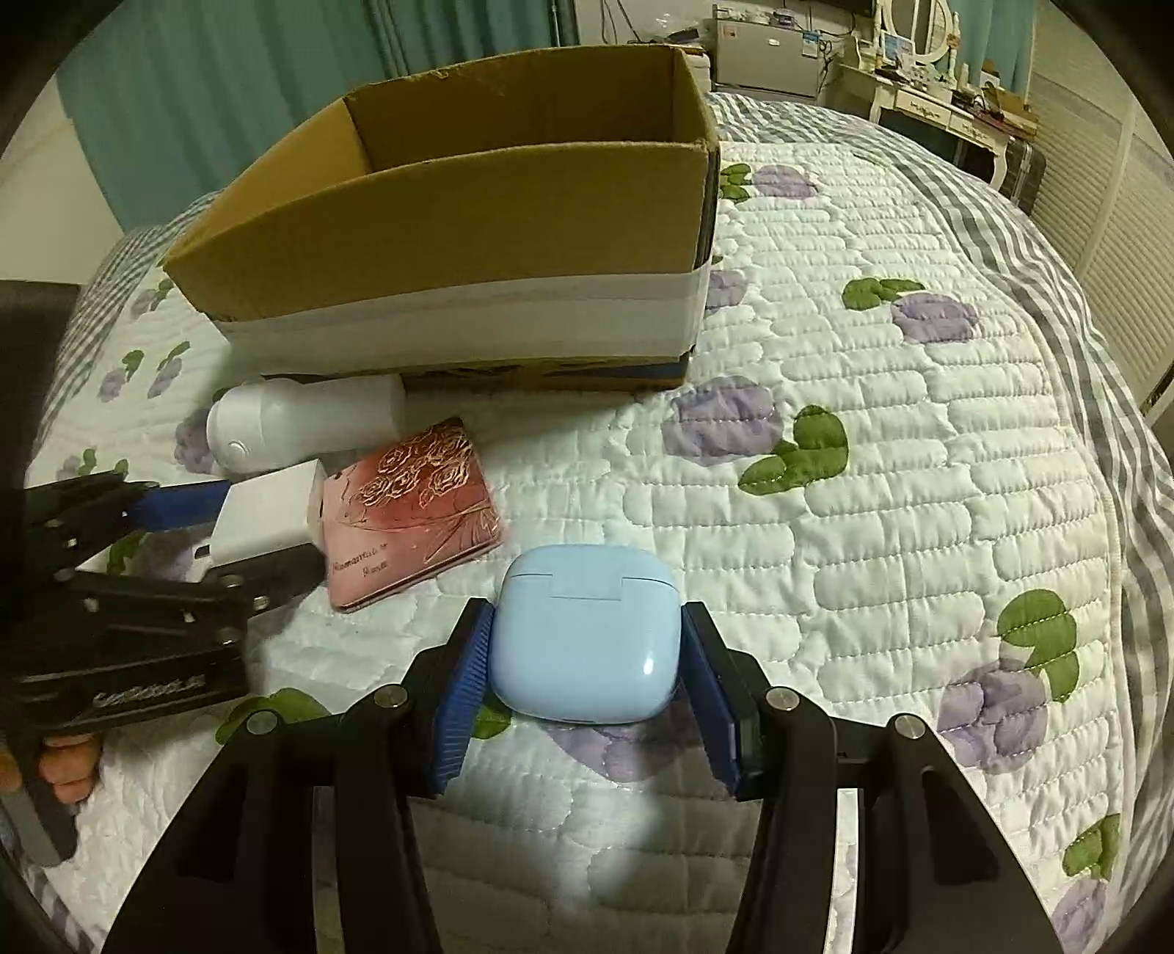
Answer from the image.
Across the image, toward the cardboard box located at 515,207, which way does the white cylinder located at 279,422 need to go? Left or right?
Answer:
right
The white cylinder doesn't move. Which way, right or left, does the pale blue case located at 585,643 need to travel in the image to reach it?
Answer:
left
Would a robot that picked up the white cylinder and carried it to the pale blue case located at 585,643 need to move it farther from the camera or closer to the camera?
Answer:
closer
